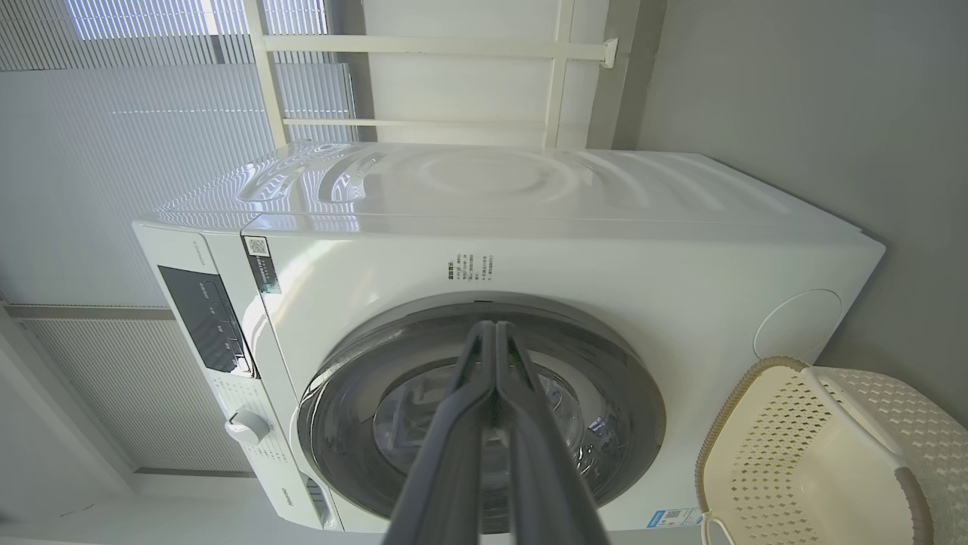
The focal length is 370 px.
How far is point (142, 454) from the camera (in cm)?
172.5
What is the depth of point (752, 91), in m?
0.603
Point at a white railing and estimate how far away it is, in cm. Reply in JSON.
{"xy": [560, 50], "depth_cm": 94.9}
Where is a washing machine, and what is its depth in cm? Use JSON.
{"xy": [667, 275], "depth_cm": 38.1}
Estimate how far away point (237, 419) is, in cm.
48.3
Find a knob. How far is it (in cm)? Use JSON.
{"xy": [246, 428], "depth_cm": 48.5}
